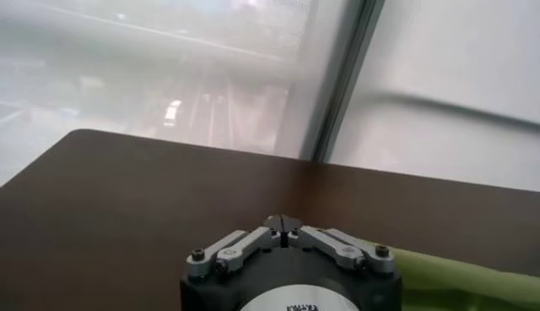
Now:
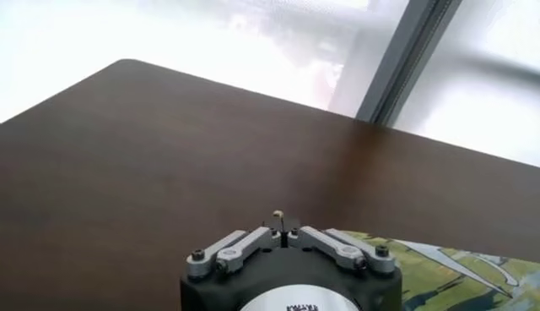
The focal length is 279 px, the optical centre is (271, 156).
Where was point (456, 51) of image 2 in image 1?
[373, 92]
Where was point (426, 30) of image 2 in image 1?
[345, 77]
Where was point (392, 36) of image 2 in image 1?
[319, 85]
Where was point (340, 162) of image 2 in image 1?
[281, 210]
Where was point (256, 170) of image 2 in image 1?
[206, 231]
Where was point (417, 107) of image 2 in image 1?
[351, 140]
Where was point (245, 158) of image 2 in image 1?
[196, 221]
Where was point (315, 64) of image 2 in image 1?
[257, 115]
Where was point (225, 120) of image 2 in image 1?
[176, 186]
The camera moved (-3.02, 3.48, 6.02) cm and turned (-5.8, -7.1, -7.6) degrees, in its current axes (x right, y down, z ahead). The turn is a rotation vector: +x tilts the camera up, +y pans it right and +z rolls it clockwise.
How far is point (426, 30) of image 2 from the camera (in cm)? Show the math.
In image 1: (345, 77)
Lens distortion: small
Corrected for the turn = (345, 77) rotated by (5.8, 7.1, 7.6) degrees = (399, 55)
Shift in x = 399 − 426 = -27 px
Pixels from centre = 399 − 271 = 128 px
Depth = (focal length × move right − pixels from centre × move ahead) ÷ shift = (279 × (-3.02) − 128 × 6.02) ÷ (-27) = (-842.58 − 770.56) ÷ (-27) = -1613.14 ÷ (-27) = 59.7 cm
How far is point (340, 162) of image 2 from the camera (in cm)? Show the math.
In image 1: (281, 210)
Lens distortion: small
Corrected for the turn = (281, 210) rotated by (5.8, 7.1, 7.6) degrees = (310, 185)
Shift in x = 310 − 340 = -30 px
Pixels from centre = 310 − 271 = 39 px
Depth = (focal length × move right − pixels from centre × move ahead) ÷ shift = (279 × (-3.02) − 39 × 6.02) ÷ (-30) = (-842.58 − 234.78) ÷ (-30) = -1077.36 ÷ (-30) = 35.9 cm
